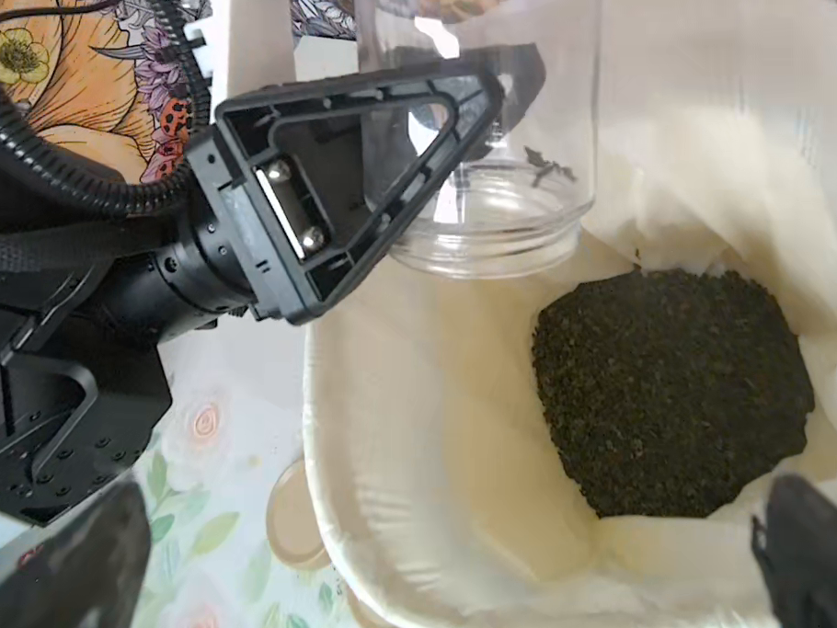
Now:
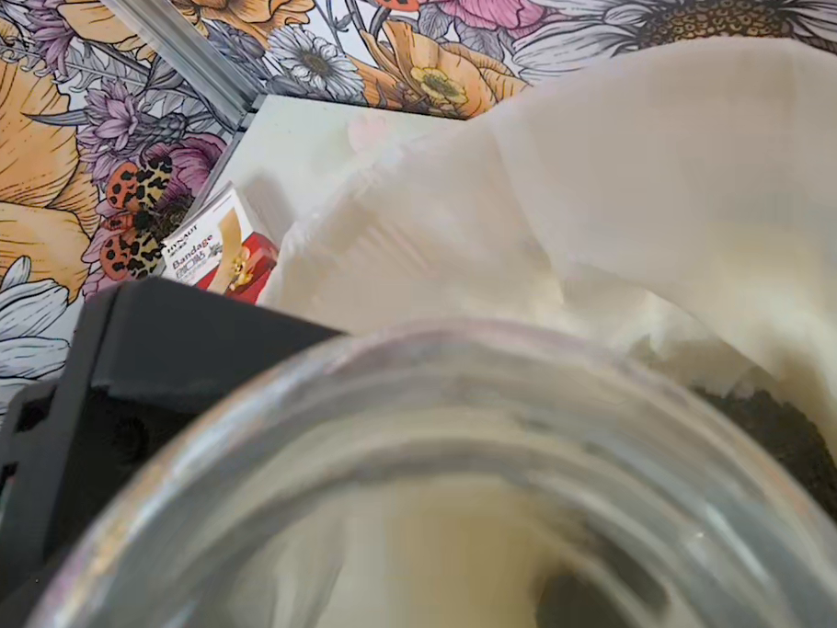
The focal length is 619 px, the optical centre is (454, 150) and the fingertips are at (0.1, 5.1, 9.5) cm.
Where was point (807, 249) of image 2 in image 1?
[756, 128]
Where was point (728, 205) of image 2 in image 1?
[695, 94]
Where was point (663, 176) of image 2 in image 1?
[640, 64]
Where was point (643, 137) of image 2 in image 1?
[623, 30]
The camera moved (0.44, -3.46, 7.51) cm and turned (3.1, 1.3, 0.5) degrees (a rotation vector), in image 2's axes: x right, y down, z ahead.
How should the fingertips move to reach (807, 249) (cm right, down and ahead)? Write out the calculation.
Match in image 1: (756, 128)
Lens distortion: small, but non-square pixels can throw off triangulation
Depth by eye ≈ 25.9 cm
Right of the camera ≈ 14.8 cm
Down from the camera ≈ 3.8 cm
Offset = (right, down, depth) - fingertips = (14.8, 3.8, 25.9) - (0.1, 5.1, 9.5) = (14.7, -1.3, 16.4) cm
Between the fingers? no
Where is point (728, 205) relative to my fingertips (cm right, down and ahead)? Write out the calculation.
Match in image 1: (695, 94)
Lens distortion: small, but non-square pixels can throw off triangulation
Depth by eye ≈ 25.8 cm
Right of the camera ≈ 11.5 cm
Down from the camera ≈ 2.1 cm
Offset = (right, down, depth) - fingertips = (11.5, 2.1, 25.8) - (0.1, 5.1, 9.5) = (11.4, -3.0, 16.3) cm
Between the fingers? no
